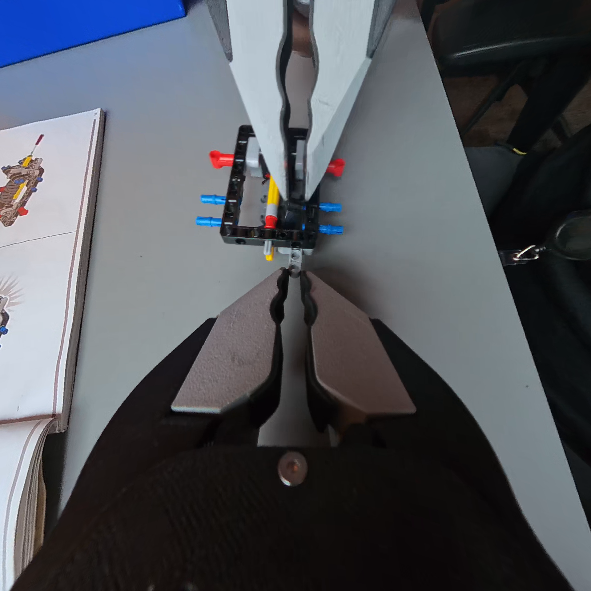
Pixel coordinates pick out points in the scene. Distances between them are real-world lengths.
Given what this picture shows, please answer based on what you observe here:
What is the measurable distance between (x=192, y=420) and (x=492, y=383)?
0.15 meters

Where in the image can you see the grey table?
(153, 134)

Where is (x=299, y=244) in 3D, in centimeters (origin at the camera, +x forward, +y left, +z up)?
(14.2, -0.2, 2.9)

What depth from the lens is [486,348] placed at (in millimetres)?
140

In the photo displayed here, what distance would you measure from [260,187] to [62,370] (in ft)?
0.59

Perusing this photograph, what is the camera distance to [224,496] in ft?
0.15

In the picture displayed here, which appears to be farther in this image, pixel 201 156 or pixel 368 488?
pixel 201 156

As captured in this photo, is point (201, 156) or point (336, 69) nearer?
point (336, 69)

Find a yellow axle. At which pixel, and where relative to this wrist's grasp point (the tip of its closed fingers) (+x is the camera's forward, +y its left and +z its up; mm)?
(272, 194), offset (-6, 13, 44)

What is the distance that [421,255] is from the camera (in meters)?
0.16

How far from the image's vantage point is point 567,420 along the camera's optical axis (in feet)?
0.65

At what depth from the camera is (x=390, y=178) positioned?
0.18 m

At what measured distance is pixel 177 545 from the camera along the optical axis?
0.133 ft

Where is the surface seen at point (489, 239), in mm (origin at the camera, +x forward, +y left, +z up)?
(159, -125, 36)

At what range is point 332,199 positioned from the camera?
181 millimetres

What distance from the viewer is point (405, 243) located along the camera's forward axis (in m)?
0.17

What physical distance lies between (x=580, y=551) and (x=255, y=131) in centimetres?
24.6

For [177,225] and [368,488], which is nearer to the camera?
[368,488]

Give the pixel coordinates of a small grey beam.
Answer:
(294, 259)

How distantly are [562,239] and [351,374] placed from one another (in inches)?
7.64

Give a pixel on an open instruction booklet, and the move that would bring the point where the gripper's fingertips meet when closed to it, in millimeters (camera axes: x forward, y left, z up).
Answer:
[38,255], offset (34, 193, 15)
